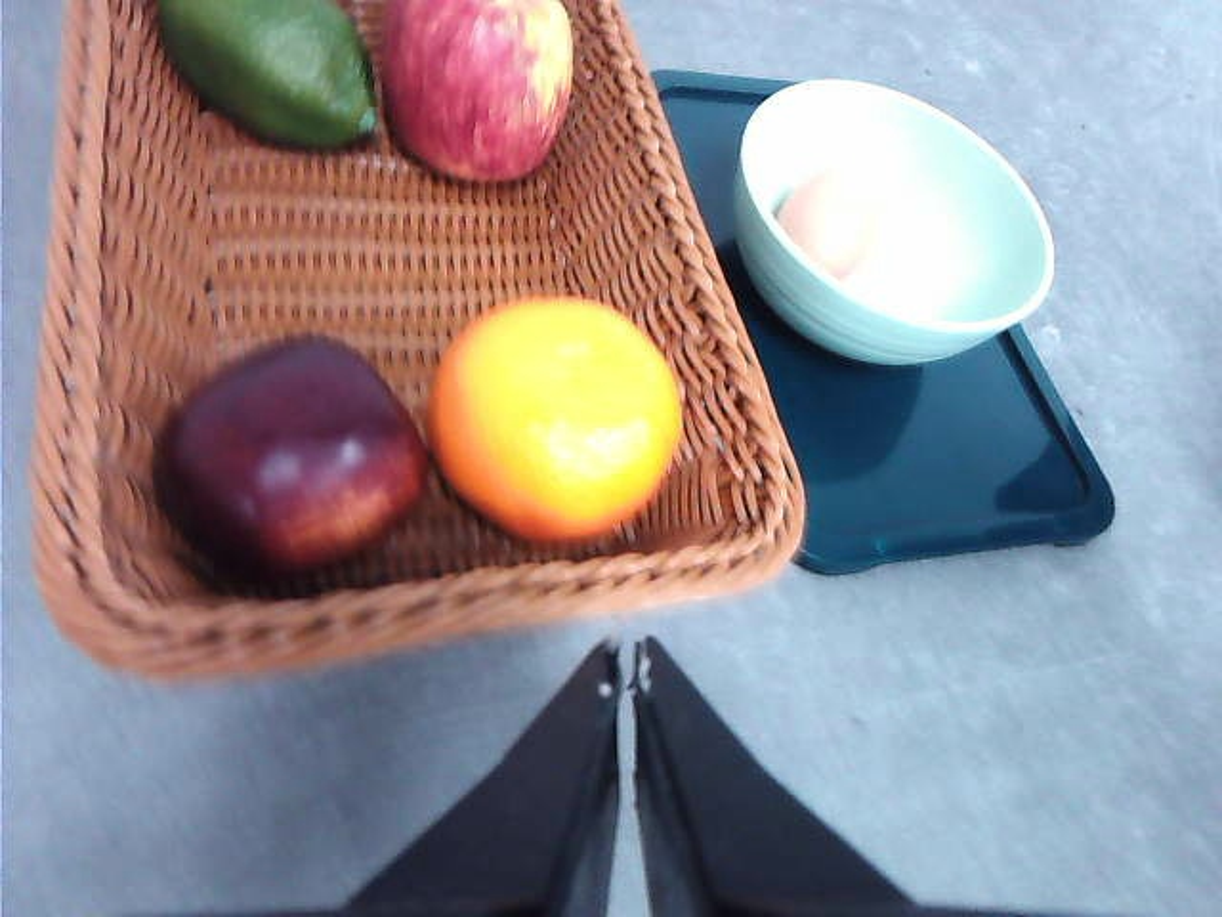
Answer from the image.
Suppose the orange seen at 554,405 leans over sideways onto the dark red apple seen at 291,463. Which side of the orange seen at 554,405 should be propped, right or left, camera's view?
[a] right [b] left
[b] left
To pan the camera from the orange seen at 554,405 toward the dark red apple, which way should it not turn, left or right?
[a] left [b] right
[b] right
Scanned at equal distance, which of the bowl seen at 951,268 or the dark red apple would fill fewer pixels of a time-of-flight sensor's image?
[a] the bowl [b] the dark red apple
[b] the dark red apple
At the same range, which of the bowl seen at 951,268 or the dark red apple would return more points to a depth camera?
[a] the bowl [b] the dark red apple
[a] the bowl
